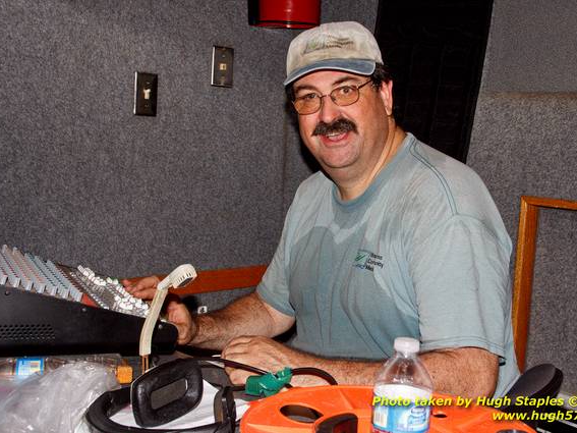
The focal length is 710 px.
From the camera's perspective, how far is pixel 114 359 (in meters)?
1.09

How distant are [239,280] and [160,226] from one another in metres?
0.35

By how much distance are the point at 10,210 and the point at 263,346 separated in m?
0.78

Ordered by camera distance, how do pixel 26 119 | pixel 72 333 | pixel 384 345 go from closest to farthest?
pixel 72 333 < pixel 384 345 < pixel 26 119

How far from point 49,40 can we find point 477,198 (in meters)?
1.03

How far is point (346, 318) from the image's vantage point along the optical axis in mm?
1429

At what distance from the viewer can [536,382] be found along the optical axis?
95 centimetres

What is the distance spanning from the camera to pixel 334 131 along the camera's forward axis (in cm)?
149

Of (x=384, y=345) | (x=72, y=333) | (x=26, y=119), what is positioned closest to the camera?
(x=72, y=333)

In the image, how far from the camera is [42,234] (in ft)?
5.58

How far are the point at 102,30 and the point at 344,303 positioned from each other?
0.91m

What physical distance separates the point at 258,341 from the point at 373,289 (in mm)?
267

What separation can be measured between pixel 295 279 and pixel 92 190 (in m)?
0.59

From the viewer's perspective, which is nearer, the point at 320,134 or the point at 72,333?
the point at 72,333

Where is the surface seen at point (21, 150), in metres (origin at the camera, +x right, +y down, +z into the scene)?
(-0.61, -0.15, 1.63)

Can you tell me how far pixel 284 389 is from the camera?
3.42ft

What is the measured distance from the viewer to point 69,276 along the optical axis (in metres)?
1.22

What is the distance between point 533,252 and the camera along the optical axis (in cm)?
191

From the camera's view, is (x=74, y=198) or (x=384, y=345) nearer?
(x=384, y=345)

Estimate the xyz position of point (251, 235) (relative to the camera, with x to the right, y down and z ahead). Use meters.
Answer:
(-0.11, 0.06, 2.22)

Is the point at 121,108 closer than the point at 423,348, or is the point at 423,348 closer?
the point at 423,348

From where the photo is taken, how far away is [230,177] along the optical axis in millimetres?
2112

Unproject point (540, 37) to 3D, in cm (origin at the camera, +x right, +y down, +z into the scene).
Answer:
(66, -47, 185)
